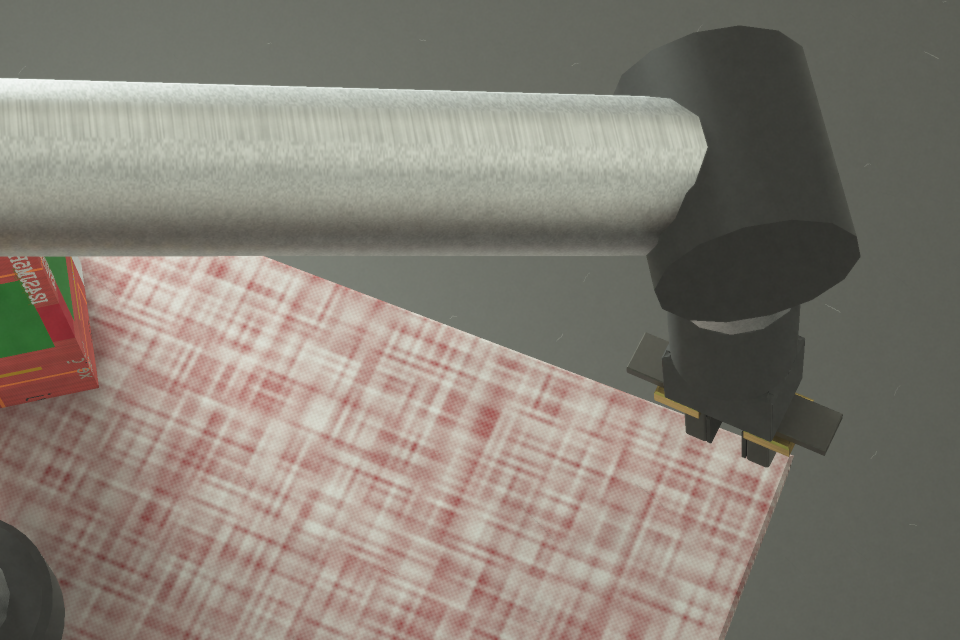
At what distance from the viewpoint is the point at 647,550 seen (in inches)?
37.50

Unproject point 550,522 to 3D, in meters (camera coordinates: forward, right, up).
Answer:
(0.960, 0.034, -0.099)

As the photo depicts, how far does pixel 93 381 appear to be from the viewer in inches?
38.93

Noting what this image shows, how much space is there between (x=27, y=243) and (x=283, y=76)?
1.362 meters

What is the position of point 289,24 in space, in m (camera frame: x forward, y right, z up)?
(1.953, -0.189, 0.293)

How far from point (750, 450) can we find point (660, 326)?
0.932 metres

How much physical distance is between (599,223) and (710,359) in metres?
0.136

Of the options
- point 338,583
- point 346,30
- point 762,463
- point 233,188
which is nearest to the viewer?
point 233,188

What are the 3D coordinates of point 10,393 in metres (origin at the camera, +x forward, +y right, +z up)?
(0.981, -0.234, -0.037)

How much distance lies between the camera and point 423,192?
61.0 cm

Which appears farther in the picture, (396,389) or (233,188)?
(396,389)

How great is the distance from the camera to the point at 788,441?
32.74 inches

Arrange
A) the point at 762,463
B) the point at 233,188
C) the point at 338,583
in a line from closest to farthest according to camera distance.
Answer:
the point at 233,188 → the point at 762,463 → the point at 338,583

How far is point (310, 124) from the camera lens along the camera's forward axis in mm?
600

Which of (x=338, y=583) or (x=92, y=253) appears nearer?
(x=92, y=253)

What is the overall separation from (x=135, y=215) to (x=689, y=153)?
18.0 cm

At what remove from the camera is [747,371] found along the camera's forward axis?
2.488ft

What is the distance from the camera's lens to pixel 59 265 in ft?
3.086

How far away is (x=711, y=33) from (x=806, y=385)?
1140mm

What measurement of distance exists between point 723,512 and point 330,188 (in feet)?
1.371

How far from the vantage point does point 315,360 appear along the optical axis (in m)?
1.002

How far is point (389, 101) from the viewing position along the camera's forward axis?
616 mm
